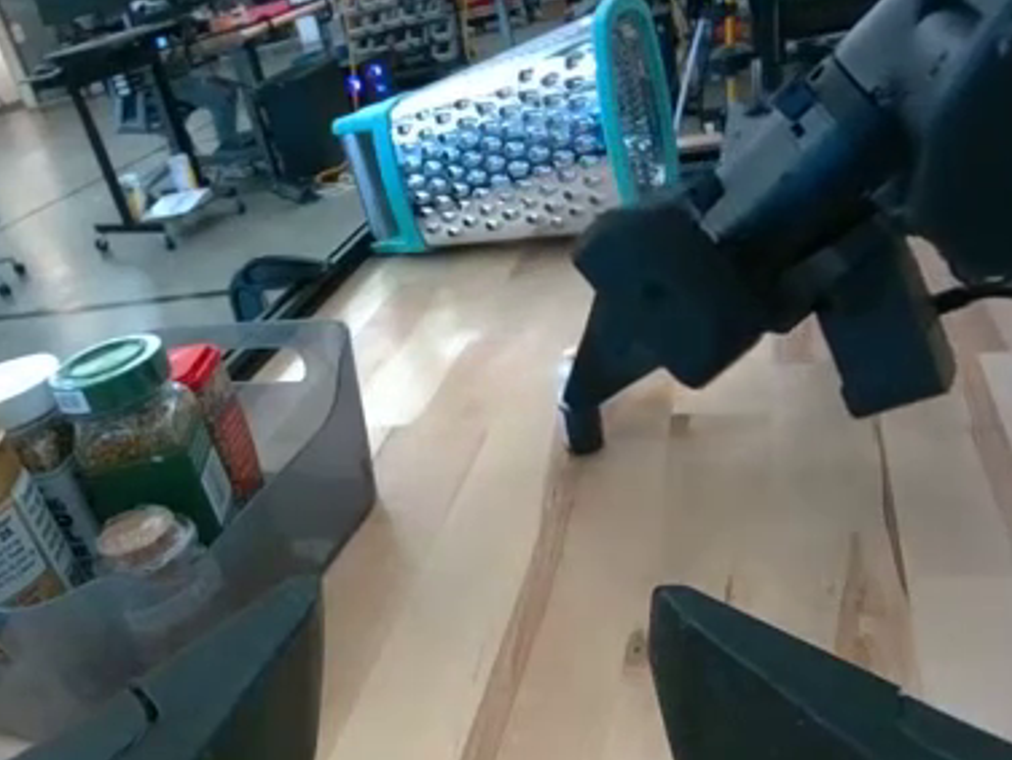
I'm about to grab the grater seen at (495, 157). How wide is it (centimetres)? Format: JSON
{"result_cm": 12.7}
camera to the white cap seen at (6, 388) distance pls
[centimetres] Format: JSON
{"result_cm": 33.0}
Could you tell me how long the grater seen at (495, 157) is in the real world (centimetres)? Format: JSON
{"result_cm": 23.5}
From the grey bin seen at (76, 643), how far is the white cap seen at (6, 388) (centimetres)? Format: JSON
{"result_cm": 11.3}
